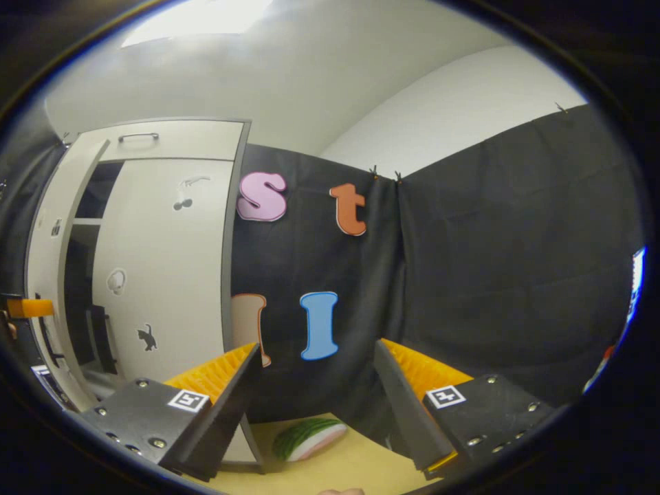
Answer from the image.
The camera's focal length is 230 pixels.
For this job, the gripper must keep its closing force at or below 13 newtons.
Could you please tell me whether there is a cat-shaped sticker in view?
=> Yes, there is.
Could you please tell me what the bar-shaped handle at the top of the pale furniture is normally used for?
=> It is normally gripped by hand to pull that part of the furniture open.
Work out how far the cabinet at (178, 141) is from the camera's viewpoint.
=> Depth: 34.7 cm.
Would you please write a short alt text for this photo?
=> A fisheye view past two gripper fingers shows a pale cabinet beside black cloth decorated with colourful letters.
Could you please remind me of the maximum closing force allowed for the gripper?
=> The maximum closing force allowed is 13 newtons.
